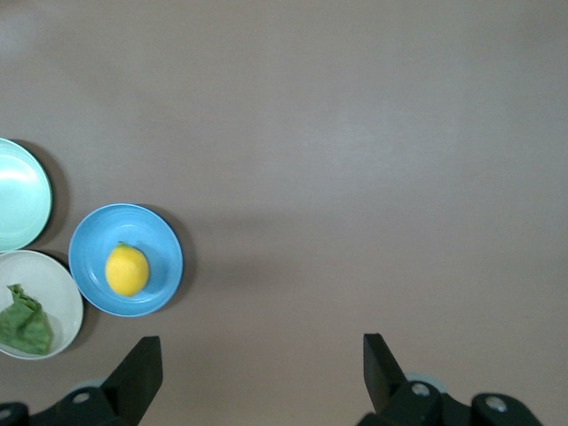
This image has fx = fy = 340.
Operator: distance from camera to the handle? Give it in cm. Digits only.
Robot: no handle in view
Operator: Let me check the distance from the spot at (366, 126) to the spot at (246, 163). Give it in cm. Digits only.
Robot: 21.1
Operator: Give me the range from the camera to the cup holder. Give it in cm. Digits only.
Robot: no cup holder in view
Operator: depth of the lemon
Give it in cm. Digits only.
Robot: 55.0
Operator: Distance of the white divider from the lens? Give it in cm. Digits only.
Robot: not in frame
